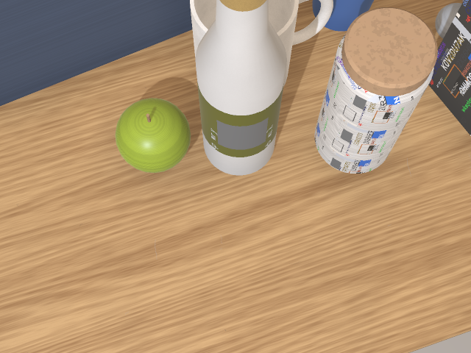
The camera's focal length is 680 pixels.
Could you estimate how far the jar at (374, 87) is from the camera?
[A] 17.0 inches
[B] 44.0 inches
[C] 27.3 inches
A
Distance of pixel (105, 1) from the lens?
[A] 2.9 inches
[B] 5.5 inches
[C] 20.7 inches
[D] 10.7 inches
C
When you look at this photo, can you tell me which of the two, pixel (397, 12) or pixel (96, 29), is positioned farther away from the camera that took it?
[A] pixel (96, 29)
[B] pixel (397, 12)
A
